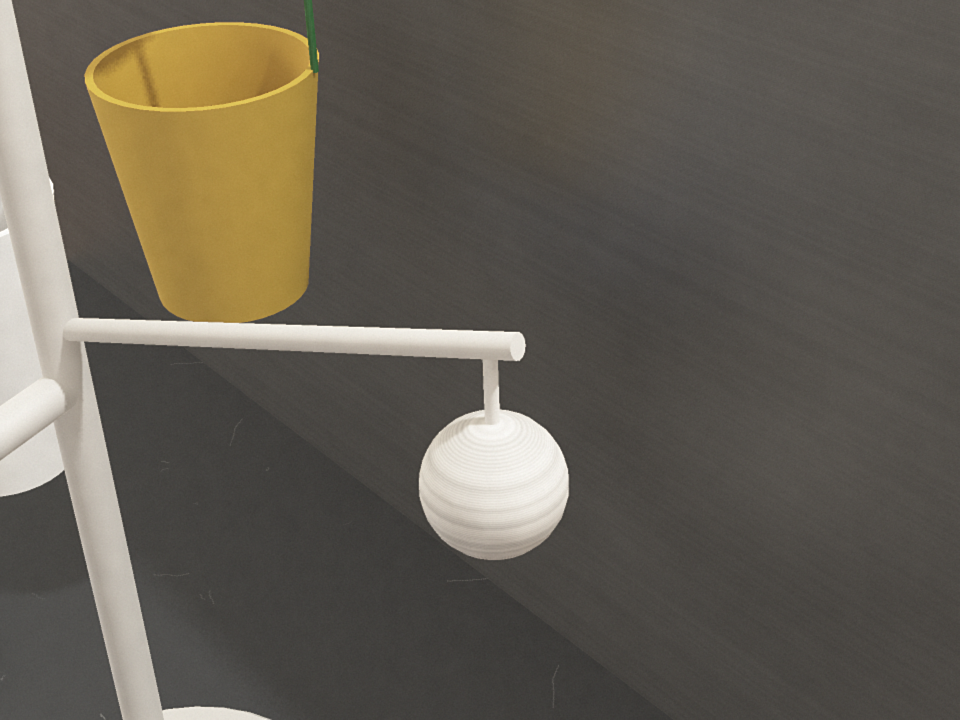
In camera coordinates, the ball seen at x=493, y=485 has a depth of 37cm.
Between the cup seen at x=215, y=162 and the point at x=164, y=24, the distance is 27cm.
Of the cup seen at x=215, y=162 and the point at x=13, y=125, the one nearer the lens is the point at x=13, y=125.
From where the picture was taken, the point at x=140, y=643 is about 52cm away.
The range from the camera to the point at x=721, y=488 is 56cm.
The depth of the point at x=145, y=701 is 54cm.
